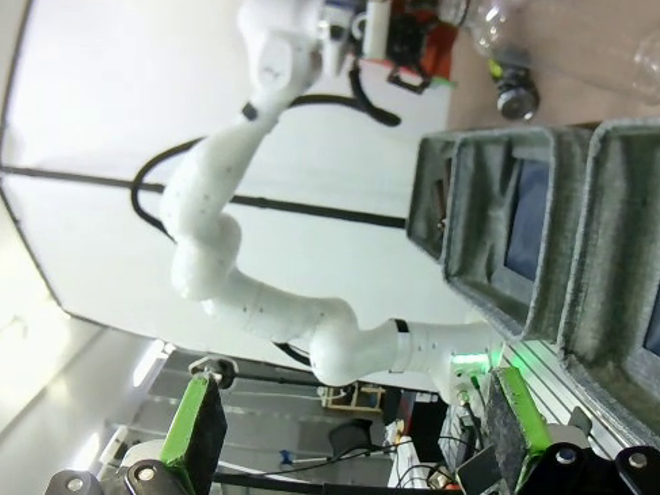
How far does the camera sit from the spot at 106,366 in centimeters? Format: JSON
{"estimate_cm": 329}
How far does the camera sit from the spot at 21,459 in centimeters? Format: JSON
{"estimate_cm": 205}
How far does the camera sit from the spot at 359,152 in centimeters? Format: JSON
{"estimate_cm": 143}
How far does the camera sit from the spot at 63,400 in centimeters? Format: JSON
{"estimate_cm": 261}
